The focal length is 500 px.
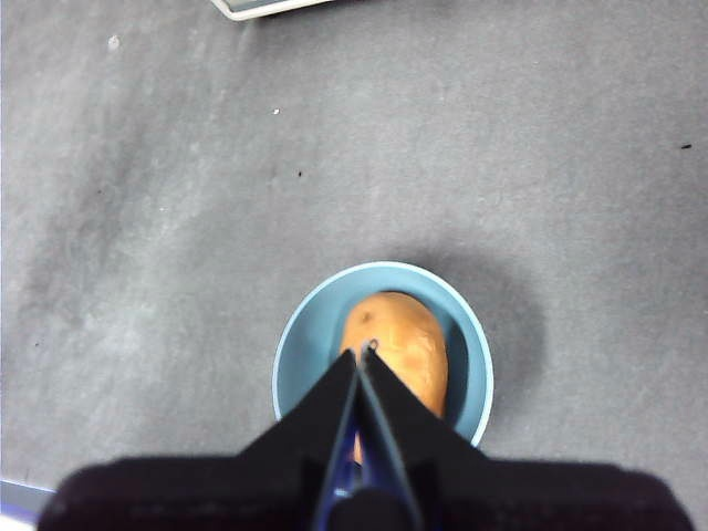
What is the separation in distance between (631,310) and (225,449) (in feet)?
0.887

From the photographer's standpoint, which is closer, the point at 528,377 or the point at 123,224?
the point at 528,377

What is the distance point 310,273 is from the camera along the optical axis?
0.352 meters

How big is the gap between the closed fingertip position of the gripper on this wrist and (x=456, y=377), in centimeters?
15.2

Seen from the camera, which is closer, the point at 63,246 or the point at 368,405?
the point at 368,405

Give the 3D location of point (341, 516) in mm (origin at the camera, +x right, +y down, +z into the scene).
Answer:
(-3, 31, 62)

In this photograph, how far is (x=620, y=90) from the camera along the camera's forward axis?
0.303 metres

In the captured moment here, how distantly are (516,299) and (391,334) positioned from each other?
8.7cm

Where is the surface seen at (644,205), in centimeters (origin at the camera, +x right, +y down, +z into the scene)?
(15.8, -3.3, 28.1)

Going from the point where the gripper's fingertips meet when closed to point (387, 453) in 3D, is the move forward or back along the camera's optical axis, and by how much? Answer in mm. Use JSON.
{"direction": "back", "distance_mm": 47}

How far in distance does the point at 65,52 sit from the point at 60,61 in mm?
11

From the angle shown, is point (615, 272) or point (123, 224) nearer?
point (615, 272)

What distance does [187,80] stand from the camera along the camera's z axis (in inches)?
17.82

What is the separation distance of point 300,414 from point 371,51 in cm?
34.5

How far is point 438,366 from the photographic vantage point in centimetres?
25.6

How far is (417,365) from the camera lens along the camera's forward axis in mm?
250

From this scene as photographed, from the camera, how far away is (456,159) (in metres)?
0.332

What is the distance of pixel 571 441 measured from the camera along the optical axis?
0.266 metres

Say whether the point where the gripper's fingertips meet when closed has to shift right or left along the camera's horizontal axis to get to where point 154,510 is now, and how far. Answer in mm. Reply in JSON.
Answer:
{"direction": "left", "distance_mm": 22}

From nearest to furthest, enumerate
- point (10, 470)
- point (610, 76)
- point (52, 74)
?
point (610, 76), point (10, 470), point (52, 74)

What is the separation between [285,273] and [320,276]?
1.10 inches

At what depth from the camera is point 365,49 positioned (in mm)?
383

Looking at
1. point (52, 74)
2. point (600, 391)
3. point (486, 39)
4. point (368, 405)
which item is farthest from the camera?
point (52, 74)

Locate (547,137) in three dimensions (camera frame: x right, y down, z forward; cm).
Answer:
(11.5, -7.9, 31.2)

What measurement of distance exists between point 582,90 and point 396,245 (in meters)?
0.150

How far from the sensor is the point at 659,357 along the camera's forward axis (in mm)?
260

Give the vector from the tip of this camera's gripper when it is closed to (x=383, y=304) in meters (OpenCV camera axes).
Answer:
(0.011, -0.004, 0.137)
